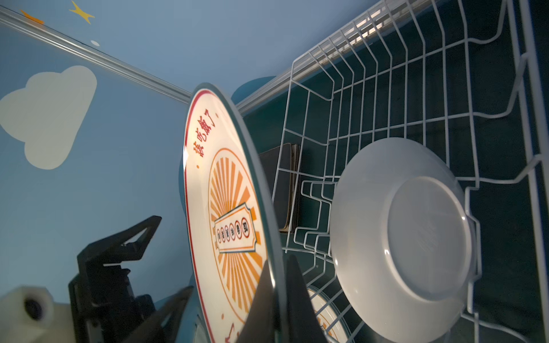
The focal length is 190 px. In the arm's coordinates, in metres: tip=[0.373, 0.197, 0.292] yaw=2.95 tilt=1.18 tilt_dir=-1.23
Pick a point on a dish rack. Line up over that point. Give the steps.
Dish rack: pixel (439, 82)
Spot straight below the gripper: (396, 267)
Error right in the image ≈ 0.074 m
Error up in the image ≈ 0.236 m
Image right, in the arm's axes = (cos(yaw), sin(yaw)) = (cos(2.95), sin(2.95)) = (-0.982, 0.190)
Image up, in the arm's axes = (-sin(yaw), cos(yaw)) = (-0.190, -0.982)
Move = error right × image right + error up × image up = 0.074 × (-0.982, 0.190) + 0.236 × (-0.190, -0.982) = (-0.118, -0.218) m
Target = tip + move = (0.373, 0.197) + (-0.118, -0.218) = (0.255, -0.021) m
Distance to move = √((-0.118)² + (-0.218)²) = 0.248 m
Lined up already (within 0.02 m)? 0.248 ≥ 0.02, so no
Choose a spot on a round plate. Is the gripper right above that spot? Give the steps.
Round plate: pixel (227, 195)
Spot straight below the gripper: (396, 267)
Error right in the image ≈ -0.059 m
Error up in the image ≈ 0.049 m
Image right, in the arm's axes = (cos(yaw), sin(yaw)) = (cos(2.95), sin(2.95)) = (-0.982, 0.190)
Image up, in the arm's axes = (-sin(yaw), cos(yaw)) = (-0.190, -0.982)
Move = error right × image right + error up × image up = -0.059 × (-0.982, 0.190) + 0.049 × (-0.190, -0.982) = (0.049, -0.059) m
Target = tip + move = (0.373, 0.197) + (0.049, -0.059) = (0.422, 0.138) m
Distance to move = √(0.049² + (-0.059)²) = 0.077 m
Lined up (within 0.02 m)? 0.077 ≥ 0.02, so no
